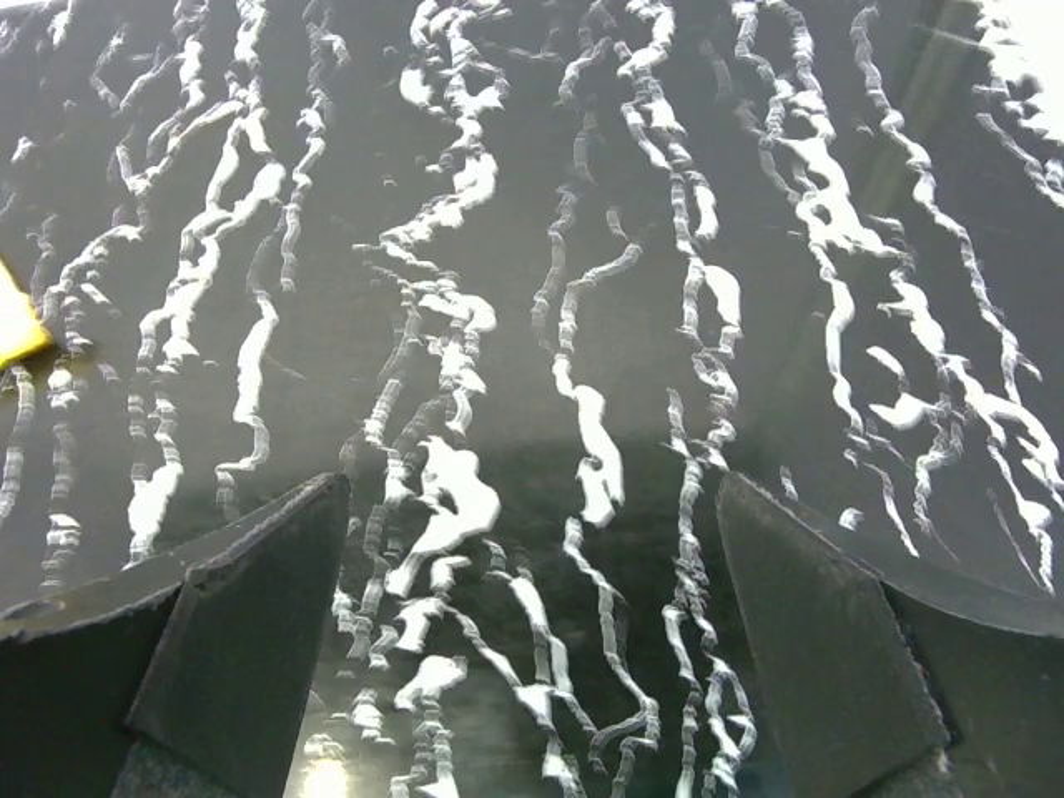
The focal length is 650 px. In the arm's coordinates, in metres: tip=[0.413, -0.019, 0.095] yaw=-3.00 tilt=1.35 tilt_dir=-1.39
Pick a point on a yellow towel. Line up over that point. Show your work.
Yellow towel: pixel (24, 336)
Going straight down, the gripper lands at: (568, 574)
Error right in the picture ~ -0.243 m
Error up in the picture ~ 0.110 m
Picture right, in the arm's axes = (cos(yaw), sin(yaw)) = (cos(-3.00), sin(-3.00)) = (-0.990, -0.141)
Picture up, in the arm's axes = (-sin(yaw), cos(yaw)) = (0.141, -0.990)
Move = error right * picture right + error up * picture up = -0.243 * (-0.990, -0.141) + 0.110 * (0.141, -0.990) = (0.256, -0.075) m
New position = tip + move = (0.413, -0.019) + (0.256, -0.075) = (0.669, -0.094) m
Distance to move = sqrt(0.256**2 + (-0.075)**2) = 0.267 m
Lined up to begin with (within 0.02 m)? 0.267 >= 0.02, so no
